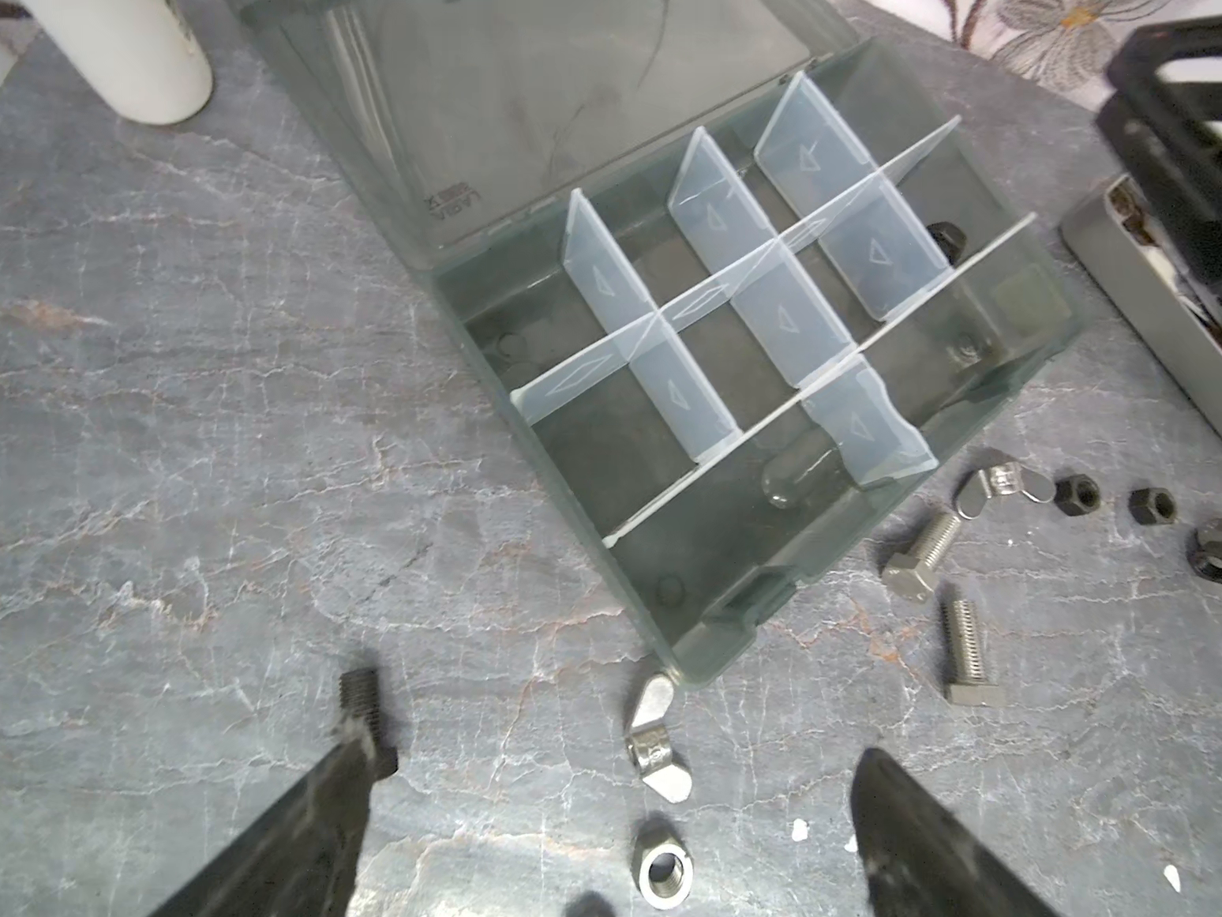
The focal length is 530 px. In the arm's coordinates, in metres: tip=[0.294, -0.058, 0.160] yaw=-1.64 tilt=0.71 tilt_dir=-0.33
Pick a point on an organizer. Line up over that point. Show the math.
Organizer: pixel (738, 353)
Where the gripper would land: (532, 664)
Offset right in the image ≈ 0.111 m
Offset up in the image ≈ 0.152 m
Image right, in the arm's axes = (cos(yaw), sin(yaw)) = (cos(-1.64), sin(-1.64)) = (-0.069, -0.998)
Image up, in the arm's axes = (-sin(yaw), cos(yaw)) = (0.998, -0.069)
Move = offset right × image right + offset up × image up = 0.111 × (-0.069, -0.998) + 0.152 × (0.998, -0.069) = (0.144, -0.121) m
Goal = tip + move = (0.294, -0.058) + (0.144, -0.121) = (0.438, -0.179) m
Length of the move = √(0.144² + (-0.121)²) = 0.188 m
Lined up to begin with (within 0.02 m)? 0.188 ≥ 0.02, so no
